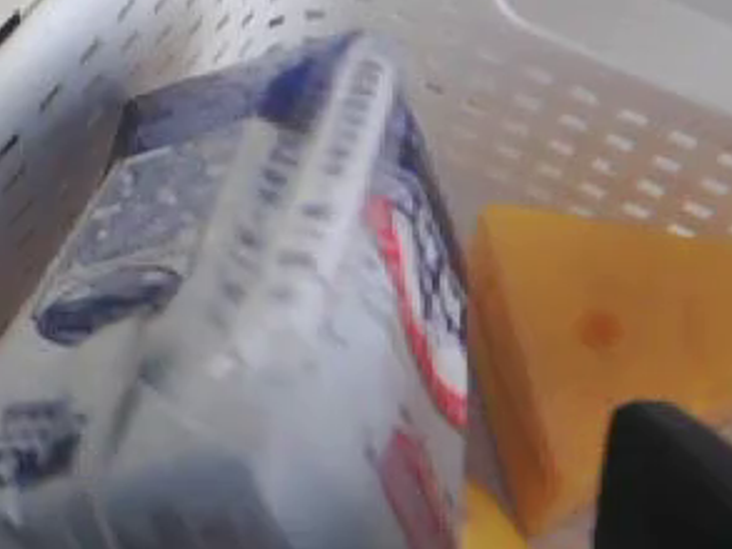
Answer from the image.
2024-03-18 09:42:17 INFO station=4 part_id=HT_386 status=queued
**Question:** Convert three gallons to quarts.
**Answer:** 12 quarts

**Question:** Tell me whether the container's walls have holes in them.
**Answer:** Yes, the container's walls have rows of small holes.

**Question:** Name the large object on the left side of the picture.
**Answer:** It is a shiny plastic-wrapped package with white, blue and red colouring.

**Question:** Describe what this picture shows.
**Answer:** A blurry close-up shows a shiny wrapped package beside an orange-yellow block in a pale perforated basket, with a black gripper part at the lower right.

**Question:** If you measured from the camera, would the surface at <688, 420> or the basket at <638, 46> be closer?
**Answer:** The surface at <688, 420>.

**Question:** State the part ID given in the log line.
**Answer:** The part ID is HT_386.

